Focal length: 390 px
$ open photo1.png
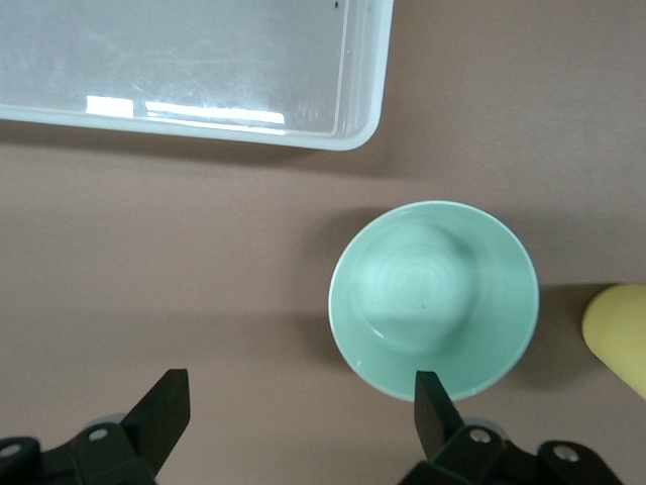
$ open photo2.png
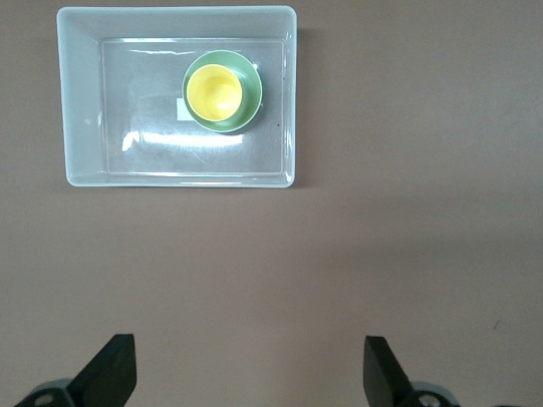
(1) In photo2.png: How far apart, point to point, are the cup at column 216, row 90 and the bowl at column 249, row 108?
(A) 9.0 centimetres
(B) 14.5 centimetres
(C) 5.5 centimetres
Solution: (C)
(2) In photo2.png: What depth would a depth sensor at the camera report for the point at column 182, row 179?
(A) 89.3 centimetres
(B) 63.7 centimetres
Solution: (B)
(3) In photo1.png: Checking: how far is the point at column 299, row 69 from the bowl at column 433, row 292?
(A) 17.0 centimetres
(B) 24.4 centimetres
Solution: (A)
